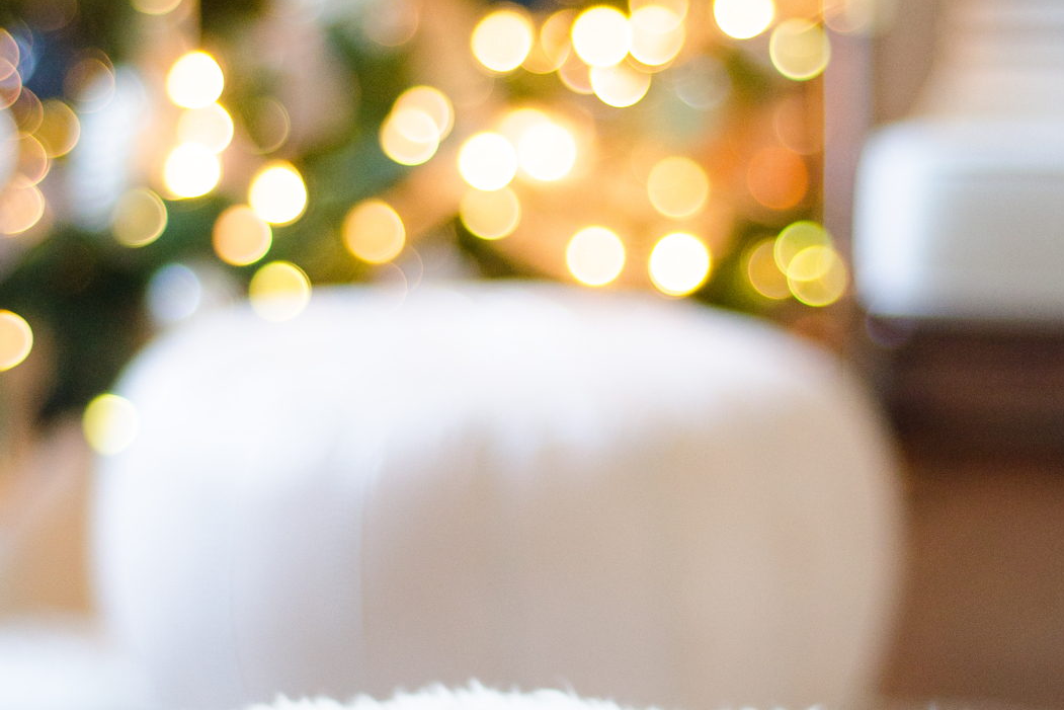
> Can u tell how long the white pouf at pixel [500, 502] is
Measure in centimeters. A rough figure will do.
approximately 48 centimetres
